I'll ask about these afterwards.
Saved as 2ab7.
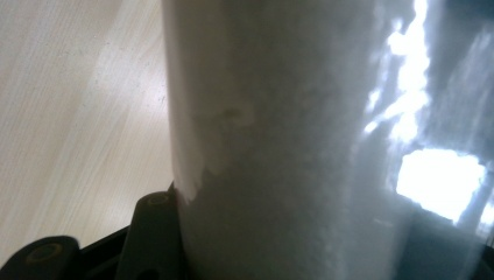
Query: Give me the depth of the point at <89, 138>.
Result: Estimated at 8.7in.
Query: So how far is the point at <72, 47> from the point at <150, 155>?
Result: approx 8.4in
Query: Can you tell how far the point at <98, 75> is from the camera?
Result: 8.1in, roughly.
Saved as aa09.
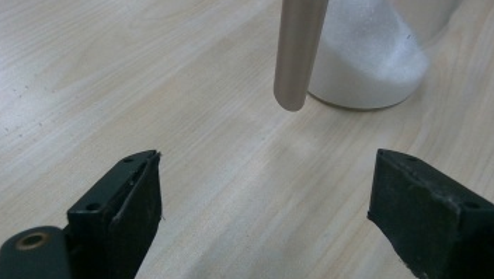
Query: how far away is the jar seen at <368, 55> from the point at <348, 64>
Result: It comes to 0.4in.
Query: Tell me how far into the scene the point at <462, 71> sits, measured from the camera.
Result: It's roughly 7.6in from the lens.
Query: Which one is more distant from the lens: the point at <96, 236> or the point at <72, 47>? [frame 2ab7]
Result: The point at <96, 236> is more distant.
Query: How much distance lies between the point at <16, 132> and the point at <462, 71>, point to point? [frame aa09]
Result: Around 10.7in, point to point.
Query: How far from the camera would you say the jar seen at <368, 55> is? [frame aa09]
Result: It's about 6.0in away.
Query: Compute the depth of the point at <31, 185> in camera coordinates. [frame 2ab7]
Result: About 7.0in.
